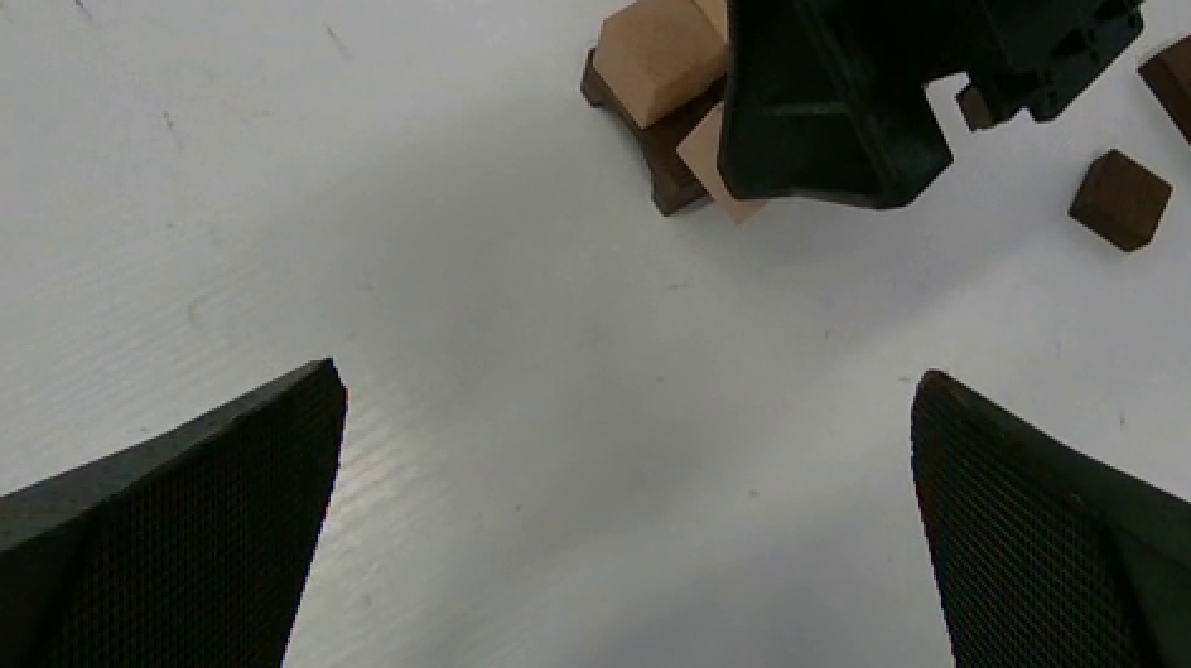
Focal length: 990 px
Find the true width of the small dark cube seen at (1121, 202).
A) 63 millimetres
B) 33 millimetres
B
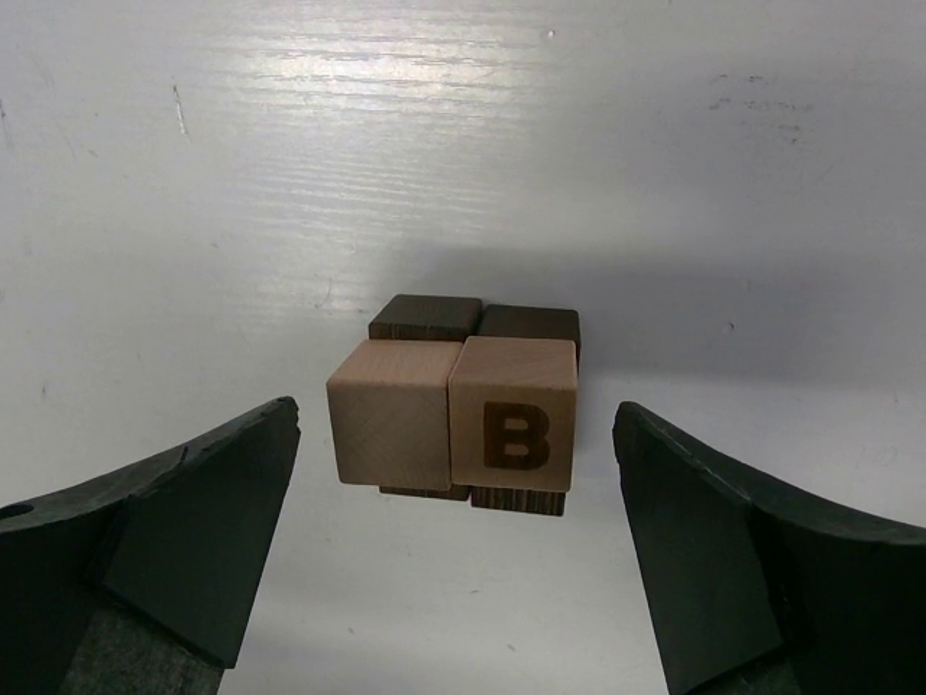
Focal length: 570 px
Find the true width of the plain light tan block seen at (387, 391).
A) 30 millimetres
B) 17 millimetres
A
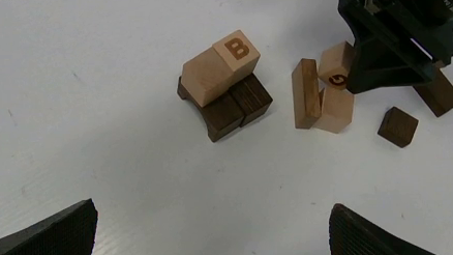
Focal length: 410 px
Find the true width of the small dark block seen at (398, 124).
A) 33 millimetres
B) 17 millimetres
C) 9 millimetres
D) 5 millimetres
A
